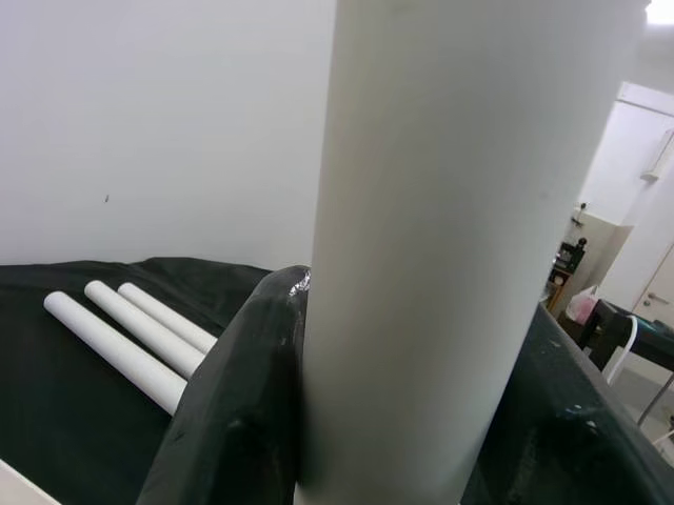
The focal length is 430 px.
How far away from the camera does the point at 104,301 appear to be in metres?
0.485

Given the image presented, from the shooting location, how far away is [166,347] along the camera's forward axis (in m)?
0.446

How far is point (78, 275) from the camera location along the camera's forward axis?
0.526 meters

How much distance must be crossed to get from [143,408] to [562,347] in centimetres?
38.8

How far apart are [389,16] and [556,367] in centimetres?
5.1

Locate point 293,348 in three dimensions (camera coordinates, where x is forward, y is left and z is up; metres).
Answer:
(0.064, 0.007, -0.015)

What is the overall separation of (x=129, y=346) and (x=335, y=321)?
421 millimetres

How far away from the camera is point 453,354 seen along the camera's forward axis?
0.178 feet

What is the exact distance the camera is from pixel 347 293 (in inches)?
2.18

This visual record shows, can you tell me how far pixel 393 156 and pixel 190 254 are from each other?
71.3cm

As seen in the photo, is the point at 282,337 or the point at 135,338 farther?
the point at 135,338

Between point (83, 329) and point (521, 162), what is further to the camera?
point (83, 329)

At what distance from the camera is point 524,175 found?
0.182ft

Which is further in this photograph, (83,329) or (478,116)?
(83,329)

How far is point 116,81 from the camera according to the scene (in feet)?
1.651

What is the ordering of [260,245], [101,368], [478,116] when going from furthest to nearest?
[260,245], [101,368], [478,116]

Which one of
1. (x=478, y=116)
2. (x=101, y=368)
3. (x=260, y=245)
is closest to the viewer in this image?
(x=478, y=116)

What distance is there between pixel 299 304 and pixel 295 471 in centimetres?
2.6

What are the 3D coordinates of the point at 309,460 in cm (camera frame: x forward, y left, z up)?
(6.6, 0.5, -3.3)

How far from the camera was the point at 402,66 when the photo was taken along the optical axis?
0.171ft

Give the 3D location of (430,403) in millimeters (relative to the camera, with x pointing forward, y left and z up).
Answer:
(56, -12, -20)

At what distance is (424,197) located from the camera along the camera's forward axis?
0.181ft
